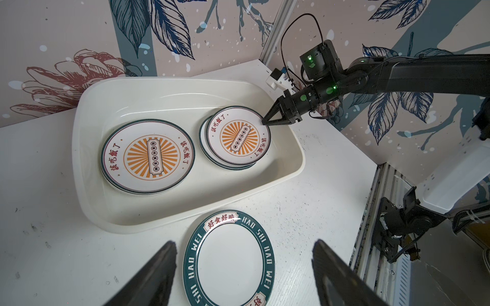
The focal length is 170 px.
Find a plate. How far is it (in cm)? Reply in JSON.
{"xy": [228, 275], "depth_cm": 32.6}
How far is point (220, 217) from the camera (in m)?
0.371
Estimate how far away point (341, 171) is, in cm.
61.1
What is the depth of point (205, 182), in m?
0.414
